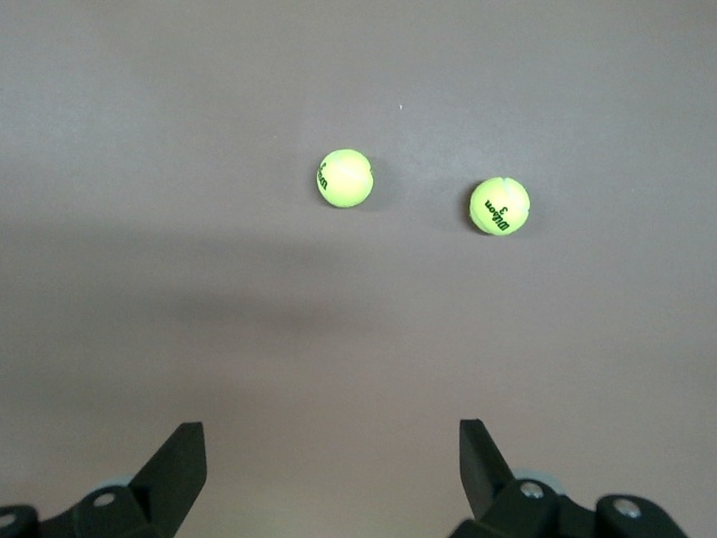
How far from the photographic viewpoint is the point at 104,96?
0.53 meters

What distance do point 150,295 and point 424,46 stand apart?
0.47 meters

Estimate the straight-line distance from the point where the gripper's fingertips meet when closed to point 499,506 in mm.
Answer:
77

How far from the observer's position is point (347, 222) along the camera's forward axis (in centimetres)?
55.3

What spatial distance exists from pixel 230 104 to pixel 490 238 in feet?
1.20

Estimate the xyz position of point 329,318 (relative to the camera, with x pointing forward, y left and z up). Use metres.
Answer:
(0.575, 0.041, -0.064)

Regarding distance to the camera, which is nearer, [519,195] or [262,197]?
[519,195]

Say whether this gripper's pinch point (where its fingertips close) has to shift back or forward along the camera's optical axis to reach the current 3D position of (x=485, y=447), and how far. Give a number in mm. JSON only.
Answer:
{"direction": "back", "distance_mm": 38}

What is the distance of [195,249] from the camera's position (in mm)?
563

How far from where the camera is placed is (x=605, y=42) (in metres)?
0.51

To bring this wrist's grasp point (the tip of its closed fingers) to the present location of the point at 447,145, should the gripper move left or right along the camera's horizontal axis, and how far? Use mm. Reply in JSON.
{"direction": "right", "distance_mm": 117}

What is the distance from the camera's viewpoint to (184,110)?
0.53 meters

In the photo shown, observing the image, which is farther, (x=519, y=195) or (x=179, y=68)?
(x=179, y=68)

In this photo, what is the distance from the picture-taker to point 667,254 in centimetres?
55.0

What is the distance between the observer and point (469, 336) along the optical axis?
575 mm

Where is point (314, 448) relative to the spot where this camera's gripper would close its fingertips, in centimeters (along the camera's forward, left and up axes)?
(44.4, 5.5, -19.1)

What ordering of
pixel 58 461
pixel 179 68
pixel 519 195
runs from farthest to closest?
pixel 58 461, pixel 179 68, pixel 519 195

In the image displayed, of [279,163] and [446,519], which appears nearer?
[279,163]

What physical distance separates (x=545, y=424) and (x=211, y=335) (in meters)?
0.47

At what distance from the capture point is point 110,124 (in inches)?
21.18

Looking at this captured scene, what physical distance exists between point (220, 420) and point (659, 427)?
60.7 centimetres

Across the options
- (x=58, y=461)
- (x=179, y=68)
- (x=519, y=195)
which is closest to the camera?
(x=519, y=195)

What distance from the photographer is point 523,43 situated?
20.18 inches

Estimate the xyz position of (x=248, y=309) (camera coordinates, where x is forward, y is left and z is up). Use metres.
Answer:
(0.576, 0.150, -0.052)

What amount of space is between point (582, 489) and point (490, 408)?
7.21 inches

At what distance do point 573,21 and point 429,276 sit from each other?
0.35 m

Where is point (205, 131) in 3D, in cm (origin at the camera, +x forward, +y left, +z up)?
(53.8, 19.4, 17.3)
